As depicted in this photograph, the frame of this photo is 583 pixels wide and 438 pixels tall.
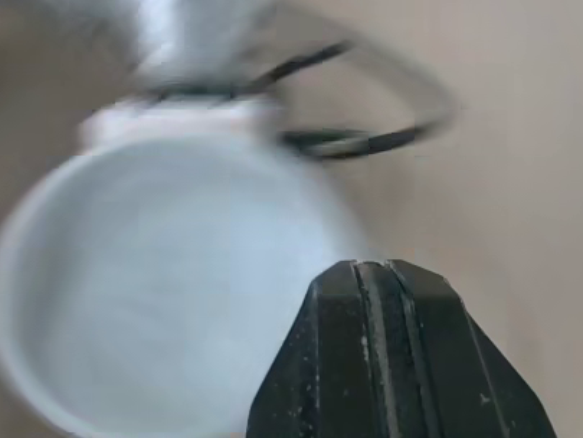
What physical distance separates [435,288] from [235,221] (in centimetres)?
5.9

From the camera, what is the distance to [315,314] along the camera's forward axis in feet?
0.238

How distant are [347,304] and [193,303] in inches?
2.12

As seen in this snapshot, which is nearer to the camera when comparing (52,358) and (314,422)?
(314,422)

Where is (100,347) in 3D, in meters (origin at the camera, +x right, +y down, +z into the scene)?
(-0.038, 0.025, 0.112)

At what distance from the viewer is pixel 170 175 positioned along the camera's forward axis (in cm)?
12.6

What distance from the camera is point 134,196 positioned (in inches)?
4.95

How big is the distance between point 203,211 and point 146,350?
0.033 meters

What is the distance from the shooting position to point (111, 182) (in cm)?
12.2

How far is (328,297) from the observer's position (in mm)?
76

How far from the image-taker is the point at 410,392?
0.202ft

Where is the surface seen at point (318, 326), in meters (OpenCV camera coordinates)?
(0.003, 0.013, 0.070)

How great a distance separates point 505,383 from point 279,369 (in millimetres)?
27

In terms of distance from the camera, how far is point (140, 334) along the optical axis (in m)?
0.114

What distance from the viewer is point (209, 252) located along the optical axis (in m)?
0.125

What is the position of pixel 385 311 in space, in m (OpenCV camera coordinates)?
(0.012, 0.012, 0.072)

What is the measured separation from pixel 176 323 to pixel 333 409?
6.3 centimetres

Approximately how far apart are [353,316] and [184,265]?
6.1 centimetres

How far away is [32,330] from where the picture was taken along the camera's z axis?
0.113m
